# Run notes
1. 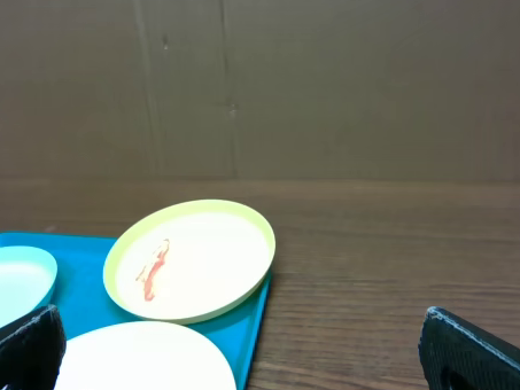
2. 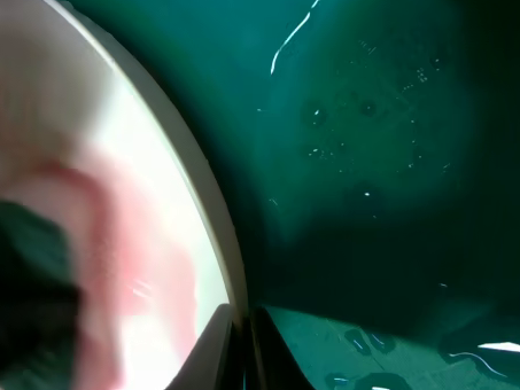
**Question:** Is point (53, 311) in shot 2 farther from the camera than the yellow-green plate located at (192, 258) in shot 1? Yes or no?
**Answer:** No

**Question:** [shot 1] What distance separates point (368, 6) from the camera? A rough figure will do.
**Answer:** ~51 centimetres

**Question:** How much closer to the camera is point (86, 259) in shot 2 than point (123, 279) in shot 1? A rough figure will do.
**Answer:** 26 centimetres

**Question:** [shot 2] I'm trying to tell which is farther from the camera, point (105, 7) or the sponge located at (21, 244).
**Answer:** The sponge located at (21, 244)

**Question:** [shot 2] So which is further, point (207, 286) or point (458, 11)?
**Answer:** Point (207, 286)

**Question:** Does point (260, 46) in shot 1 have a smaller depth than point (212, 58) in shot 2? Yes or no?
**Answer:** No

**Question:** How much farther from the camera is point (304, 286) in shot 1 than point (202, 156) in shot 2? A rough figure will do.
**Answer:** 29 centimetres

